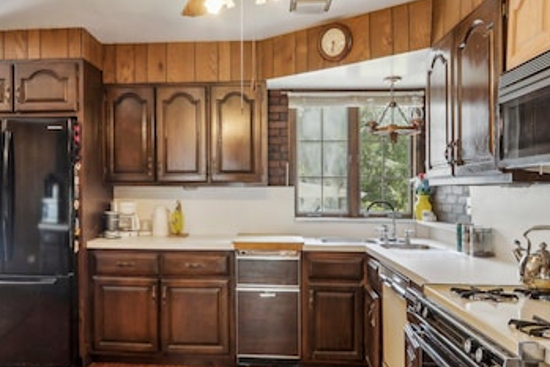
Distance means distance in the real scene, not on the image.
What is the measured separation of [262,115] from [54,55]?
1.56 metres

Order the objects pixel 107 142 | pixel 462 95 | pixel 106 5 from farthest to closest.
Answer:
pixel 107 142 > pixel 106 5 > pixel 462 95

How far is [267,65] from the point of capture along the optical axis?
3840 mm

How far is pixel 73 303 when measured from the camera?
11.0 ft

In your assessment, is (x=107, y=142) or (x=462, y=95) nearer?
(x=462, y=95)

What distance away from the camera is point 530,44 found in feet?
6.04

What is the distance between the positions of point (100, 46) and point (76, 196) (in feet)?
3.97

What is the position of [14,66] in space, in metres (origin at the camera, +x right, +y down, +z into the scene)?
(-1.85, -0.83, 3.45)

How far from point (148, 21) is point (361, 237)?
232cm

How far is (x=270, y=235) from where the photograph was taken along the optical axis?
411 centimetres

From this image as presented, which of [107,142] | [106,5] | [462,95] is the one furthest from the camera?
[107,142]

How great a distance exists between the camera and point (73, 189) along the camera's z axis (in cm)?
334

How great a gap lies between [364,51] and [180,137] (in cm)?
150

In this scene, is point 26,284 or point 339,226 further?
point 339,226

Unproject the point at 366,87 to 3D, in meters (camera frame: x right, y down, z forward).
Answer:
(0.72, -0.78, 4.20)

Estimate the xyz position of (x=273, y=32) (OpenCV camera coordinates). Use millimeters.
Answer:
(-23, -1088, 3680)

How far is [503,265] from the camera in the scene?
8.81 feet

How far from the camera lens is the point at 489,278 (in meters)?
2.30

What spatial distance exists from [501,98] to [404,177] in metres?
2.31

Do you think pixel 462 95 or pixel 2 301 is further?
pixel 2 301

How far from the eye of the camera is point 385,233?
3832 millimetres

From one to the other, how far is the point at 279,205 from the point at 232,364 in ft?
4.35

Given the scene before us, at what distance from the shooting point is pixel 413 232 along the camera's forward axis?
4.04 metres
